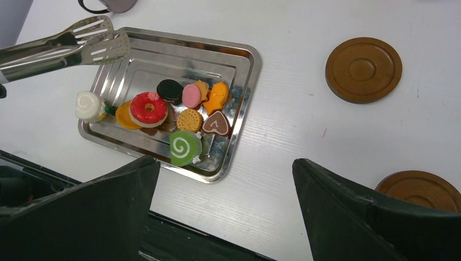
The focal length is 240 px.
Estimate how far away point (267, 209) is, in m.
0.375
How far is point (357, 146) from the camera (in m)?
0.357
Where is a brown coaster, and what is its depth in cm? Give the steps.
Position in the image: (363, 62)
Endpoints: (363, 37), (363, 103)
Size in the image = 103 - 37 = 66 px
True size ≈ 10.9 cm
Depth = focal length × true size / size in the image = 240 × 10.9 / 66 = 39.6 cm
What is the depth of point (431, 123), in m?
0.337
